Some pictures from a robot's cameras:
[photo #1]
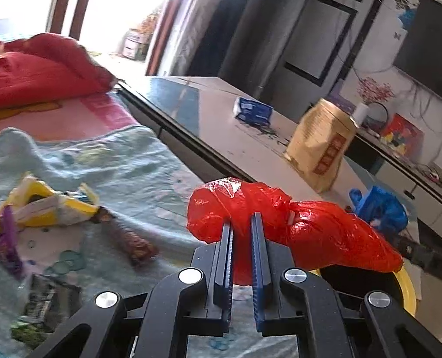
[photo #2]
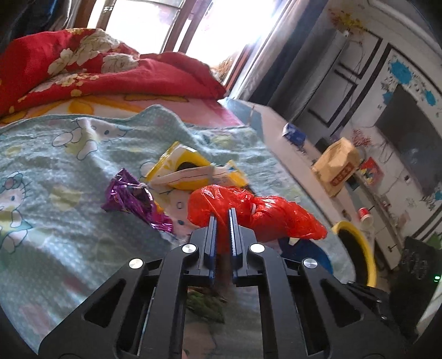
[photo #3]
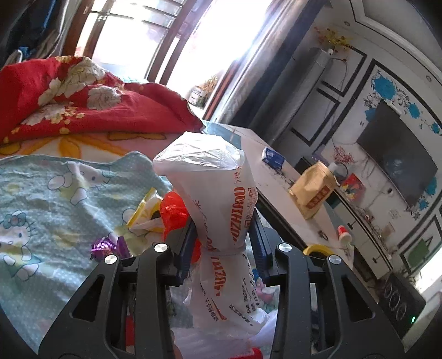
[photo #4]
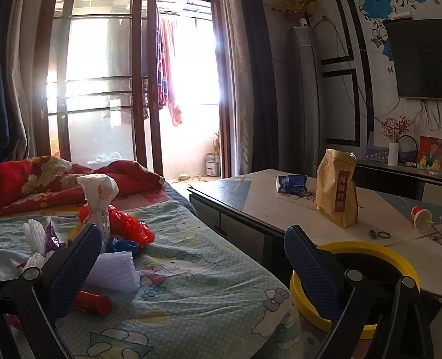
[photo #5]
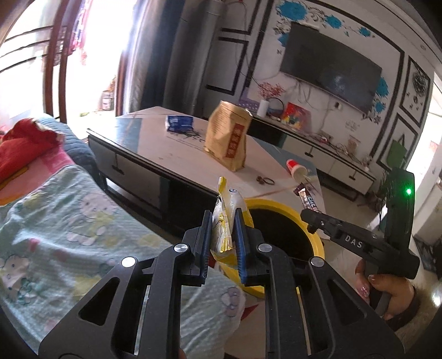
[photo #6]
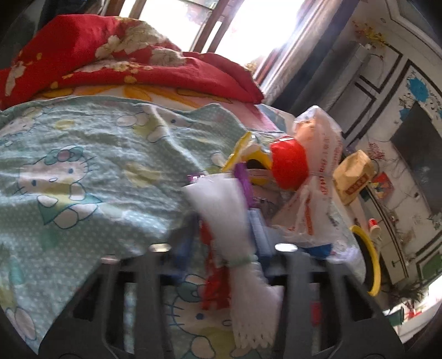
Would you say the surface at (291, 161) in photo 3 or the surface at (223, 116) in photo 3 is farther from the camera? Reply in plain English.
The surface at (291, 161) in photo 3 is more distant.

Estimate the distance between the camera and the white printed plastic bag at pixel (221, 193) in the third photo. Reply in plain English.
That's 0.10 meters.

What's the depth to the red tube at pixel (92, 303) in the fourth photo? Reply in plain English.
Roughly 0.20 meters.

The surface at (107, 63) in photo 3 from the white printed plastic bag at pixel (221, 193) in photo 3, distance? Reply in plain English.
About 1.58 meters.

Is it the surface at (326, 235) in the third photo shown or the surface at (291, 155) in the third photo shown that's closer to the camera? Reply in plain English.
That's the surface at (326, 235) in the third photo shown.

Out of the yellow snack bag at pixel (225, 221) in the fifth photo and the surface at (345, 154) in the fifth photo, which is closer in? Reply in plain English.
That would be the yellow snack bag at pixel (225, 221) in the fifth photo.

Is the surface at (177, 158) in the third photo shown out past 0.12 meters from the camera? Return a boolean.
false

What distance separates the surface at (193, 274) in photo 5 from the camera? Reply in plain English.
The camera is 0.06 meters from the surface at (193, 274) in photo 5.

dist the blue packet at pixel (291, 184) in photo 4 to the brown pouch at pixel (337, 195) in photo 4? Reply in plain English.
They're about 0.41 meters apart.

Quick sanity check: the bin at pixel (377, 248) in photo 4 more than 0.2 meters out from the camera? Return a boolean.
true

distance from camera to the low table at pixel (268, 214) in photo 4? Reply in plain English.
0.87 meters.

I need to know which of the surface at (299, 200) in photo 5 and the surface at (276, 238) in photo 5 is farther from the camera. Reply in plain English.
The surface at (299, 200) in photo 5, by depth.

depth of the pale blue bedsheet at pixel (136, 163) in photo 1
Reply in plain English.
Around 0.37 meters.

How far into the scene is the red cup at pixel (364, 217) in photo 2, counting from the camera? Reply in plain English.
It's 0.67 meters away.

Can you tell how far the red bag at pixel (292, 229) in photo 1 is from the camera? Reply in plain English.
Roughly 0.14 meters from the viewpoint.

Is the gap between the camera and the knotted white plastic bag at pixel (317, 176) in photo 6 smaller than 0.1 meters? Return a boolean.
false

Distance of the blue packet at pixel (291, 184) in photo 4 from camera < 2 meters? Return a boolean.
true

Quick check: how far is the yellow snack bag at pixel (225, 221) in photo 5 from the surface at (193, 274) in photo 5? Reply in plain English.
About 0.05 meters.

